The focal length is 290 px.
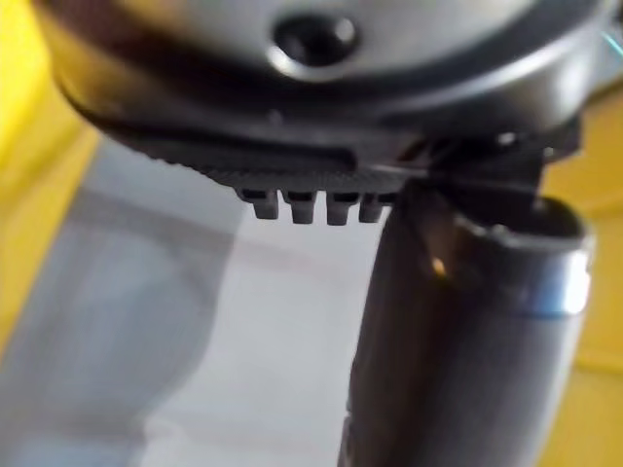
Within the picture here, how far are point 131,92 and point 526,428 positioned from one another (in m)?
0.090

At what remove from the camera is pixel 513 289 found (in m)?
0.048

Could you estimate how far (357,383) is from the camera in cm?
7.4

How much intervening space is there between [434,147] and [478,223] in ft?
0.053

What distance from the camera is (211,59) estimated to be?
0.044m

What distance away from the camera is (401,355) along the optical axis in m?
0.061

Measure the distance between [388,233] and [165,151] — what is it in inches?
1.94

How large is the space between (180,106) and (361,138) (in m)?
0.031

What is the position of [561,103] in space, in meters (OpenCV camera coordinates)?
(0.041, -0.025, 0.050)

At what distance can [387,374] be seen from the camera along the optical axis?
63 mm

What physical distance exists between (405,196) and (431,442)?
0.165 feet

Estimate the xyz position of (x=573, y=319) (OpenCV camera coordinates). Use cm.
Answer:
(4.2, 1.2, 4.9)

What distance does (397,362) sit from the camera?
61mm

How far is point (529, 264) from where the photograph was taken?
4.7 centimetres

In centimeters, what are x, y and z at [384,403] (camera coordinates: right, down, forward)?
(1.3, 3.4, 6.4)

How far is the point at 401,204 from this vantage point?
6.4 centimetres

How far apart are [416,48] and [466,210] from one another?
0.028 metres

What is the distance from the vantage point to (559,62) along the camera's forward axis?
4.5 centimetres
